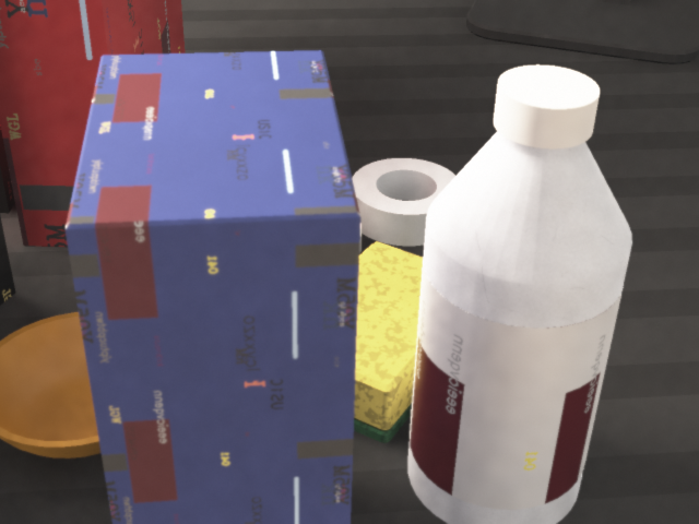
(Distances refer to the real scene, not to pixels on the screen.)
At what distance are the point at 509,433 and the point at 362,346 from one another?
88mm

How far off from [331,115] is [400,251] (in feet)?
0.690

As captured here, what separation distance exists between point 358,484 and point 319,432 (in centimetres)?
13.9

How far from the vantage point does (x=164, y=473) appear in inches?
10.23

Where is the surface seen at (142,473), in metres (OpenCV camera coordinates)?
(-0.052, 0.053, 0.259)

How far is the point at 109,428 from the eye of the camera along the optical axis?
24.9cm

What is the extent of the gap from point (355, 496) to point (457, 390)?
0.072 metres

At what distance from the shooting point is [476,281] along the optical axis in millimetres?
313

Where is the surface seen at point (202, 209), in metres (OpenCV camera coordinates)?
(-0.032, -0.011, 0.223)

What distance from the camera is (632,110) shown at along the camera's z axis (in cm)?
65.9

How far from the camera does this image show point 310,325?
23.8 cm

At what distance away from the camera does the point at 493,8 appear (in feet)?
2.538

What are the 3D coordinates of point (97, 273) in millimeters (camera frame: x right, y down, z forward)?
(-55, 2, 223)

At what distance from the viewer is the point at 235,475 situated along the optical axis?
0.864 ft

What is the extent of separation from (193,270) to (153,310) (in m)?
0.014

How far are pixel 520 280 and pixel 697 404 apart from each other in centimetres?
16.6

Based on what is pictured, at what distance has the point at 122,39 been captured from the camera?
486 mm

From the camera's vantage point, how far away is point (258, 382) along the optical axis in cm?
24.6
